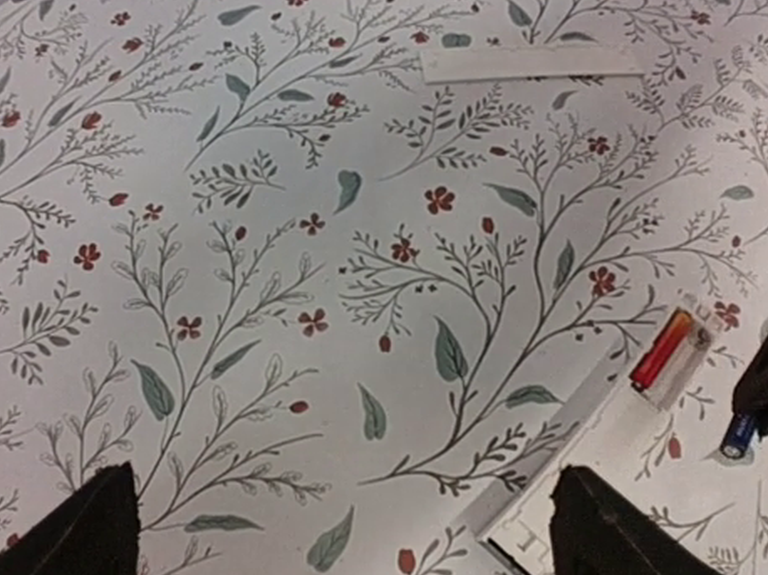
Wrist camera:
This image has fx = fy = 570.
From the fingertips, the distance to the white strip seen at (577,59) comes to 0.336m.
Projected onto the approach axis, the distance from the fingertips to the red-orange battery seen at (678,327) comes to 0.123m.
With respect to the fingers, the red-orange battery seen at (678,327) is located on the right.
